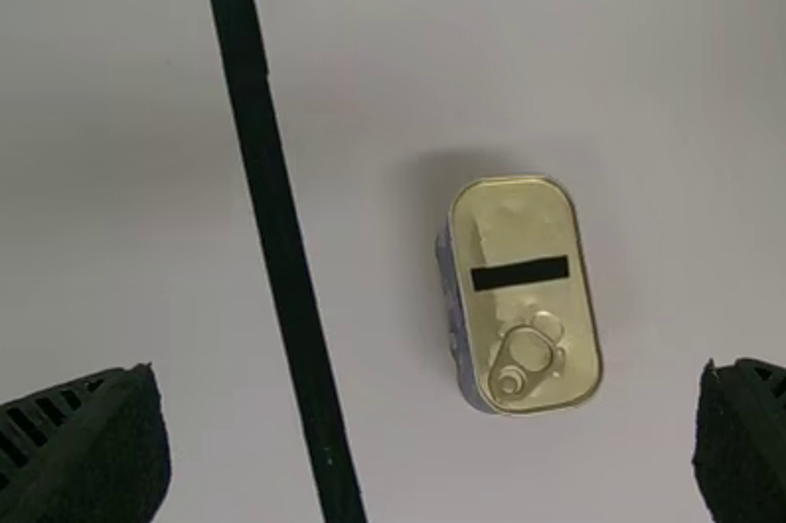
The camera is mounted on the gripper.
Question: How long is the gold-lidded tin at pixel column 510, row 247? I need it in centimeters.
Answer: Around 9.9 cm, longest side.

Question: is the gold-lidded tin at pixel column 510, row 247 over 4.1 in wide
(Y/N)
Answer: N.

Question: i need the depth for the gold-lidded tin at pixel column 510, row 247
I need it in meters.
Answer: 0.328 m or so.

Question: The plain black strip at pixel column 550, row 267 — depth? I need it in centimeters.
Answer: It's roughly 33.1 cm from the lens.

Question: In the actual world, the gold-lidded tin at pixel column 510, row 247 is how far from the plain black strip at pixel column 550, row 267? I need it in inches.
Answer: Straight line: 0.7 in.

